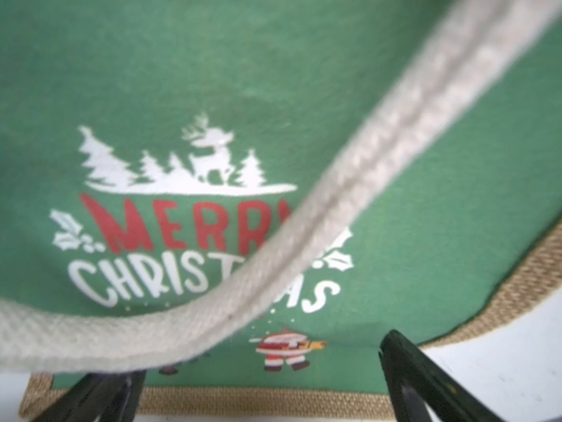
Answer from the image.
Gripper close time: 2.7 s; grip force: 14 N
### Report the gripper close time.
2.7 s

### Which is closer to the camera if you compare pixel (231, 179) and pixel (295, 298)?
The closer one is pixel (231, 179).

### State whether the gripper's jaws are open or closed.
open

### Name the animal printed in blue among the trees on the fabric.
It's a reindeer, but it's white, not blue.

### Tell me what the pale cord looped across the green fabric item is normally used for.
carrying or hanging it

